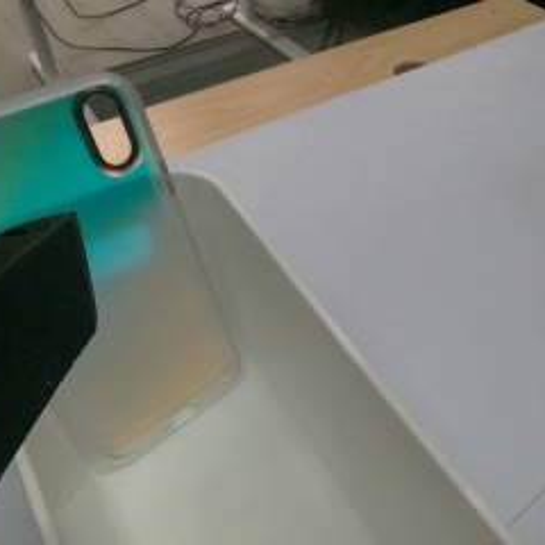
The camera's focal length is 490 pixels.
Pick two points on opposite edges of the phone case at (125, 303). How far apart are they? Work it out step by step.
Physical span ≈ 15.1 cm
Edges: (5, 99), (191, 415)
Apparent span = √((191 − 5)² + (415 − 99)²) = 367 px
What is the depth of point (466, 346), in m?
0.265
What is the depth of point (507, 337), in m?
0.270
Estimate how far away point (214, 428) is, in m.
0.229
